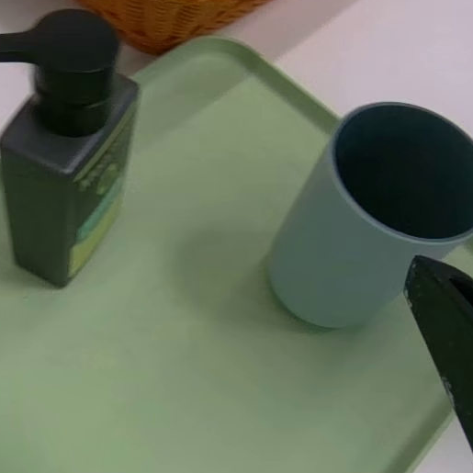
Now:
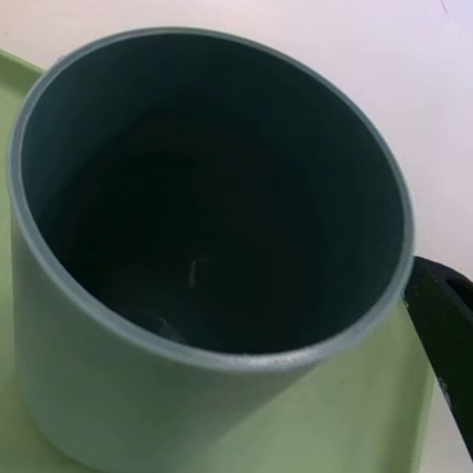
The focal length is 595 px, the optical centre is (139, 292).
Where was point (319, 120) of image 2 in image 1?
[465, 161]
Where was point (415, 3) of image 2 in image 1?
out of view
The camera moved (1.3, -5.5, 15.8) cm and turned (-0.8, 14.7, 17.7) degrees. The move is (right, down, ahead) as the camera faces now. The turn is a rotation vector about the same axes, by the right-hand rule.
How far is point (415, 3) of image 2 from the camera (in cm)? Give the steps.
Match in image 1: out of view, so can't triangulate
Estimated depth ≈ 33.5 cm
